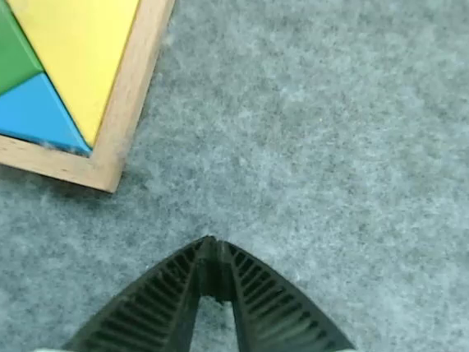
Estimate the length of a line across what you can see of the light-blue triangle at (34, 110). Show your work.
Actual size ~ 2.4 cm
Endpoints: (27, 140), (44, 73)
Apparent size = sqrt((44 - 27)**2 + (140 - 73)**2) = 69 px
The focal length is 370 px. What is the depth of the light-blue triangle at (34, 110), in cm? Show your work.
Distance = focal length * actual size / apparent size = 370 * 2.4 / 69 = 12.9 cm
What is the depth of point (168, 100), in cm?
14.1
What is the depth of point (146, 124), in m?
0.14
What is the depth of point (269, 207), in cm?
13.7
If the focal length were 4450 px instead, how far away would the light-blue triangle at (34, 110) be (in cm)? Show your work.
Distance = focal length * actual size / apparent size = 4450 * 2.4 / 69 = 154.8 cm
